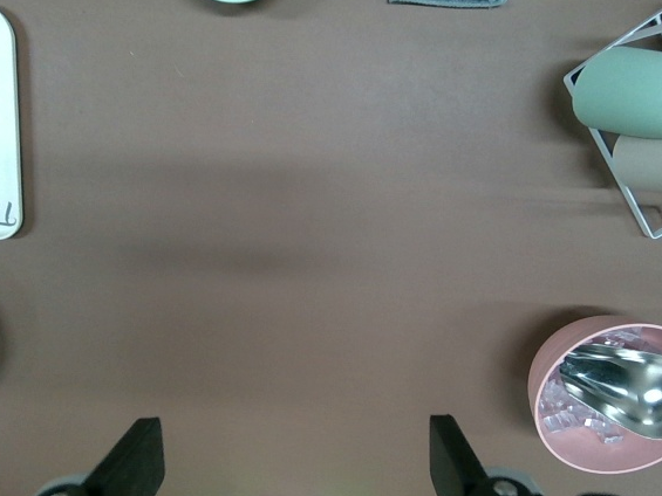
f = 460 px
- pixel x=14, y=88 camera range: 20.0 in
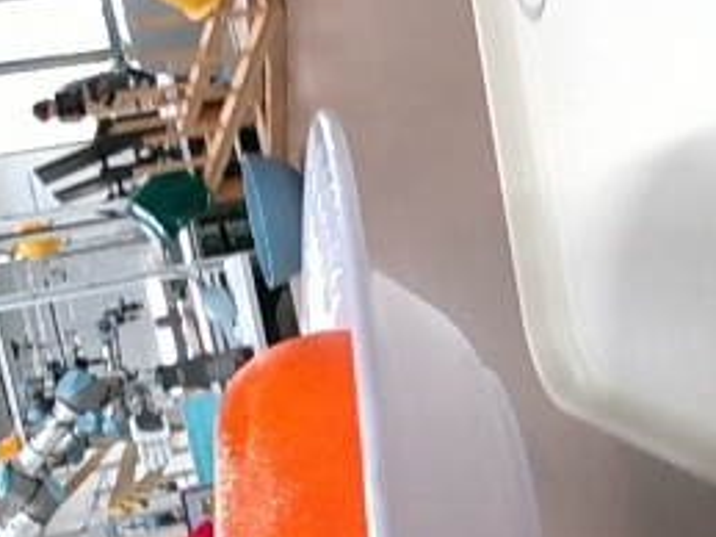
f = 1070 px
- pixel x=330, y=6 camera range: 31.7 in
